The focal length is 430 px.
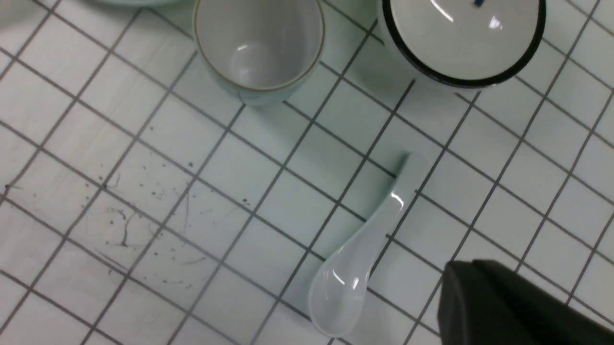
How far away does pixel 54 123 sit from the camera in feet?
0.977

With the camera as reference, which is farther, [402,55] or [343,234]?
[343,234]

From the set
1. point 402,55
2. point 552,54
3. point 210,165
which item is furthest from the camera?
point 552,54

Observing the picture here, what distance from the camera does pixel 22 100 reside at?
11.63 inches

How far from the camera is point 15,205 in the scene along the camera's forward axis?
290 millimetres

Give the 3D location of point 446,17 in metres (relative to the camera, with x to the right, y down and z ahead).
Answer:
(0.099, -0.124, 0.332)

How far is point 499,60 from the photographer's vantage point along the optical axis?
0.299 metres

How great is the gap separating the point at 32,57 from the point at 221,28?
130 mm

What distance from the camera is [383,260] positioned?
325 millimetres

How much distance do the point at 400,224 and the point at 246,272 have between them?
0.390ft

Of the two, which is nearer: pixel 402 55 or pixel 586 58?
pixel 402 55

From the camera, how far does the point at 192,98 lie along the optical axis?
0.312 metres

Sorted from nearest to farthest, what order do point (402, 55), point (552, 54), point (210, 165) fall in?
point (402, 55) → point (210, 165) → point (552, 54)

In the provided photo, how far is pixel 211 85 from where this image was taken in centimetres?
31.5

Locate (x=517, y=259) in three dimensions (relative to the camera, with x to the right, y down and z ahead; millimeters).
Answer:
(158, 62, 342)

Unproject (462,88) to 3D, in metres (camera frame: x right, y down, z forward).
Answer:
(0.096, -0.061, 0.287)

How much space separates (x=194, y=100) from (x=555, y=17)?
300mm

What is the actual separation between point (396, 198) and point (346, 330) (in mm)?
104

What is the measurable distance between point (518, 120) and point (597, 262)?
13.1 centimetres

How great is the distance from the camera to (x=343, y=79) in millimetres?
331

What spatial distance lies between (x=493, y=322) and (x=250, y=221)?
240mm

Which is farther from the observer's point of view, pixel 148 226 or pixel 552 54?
pixel 552 54

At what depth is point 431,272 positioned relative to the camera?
330 mm
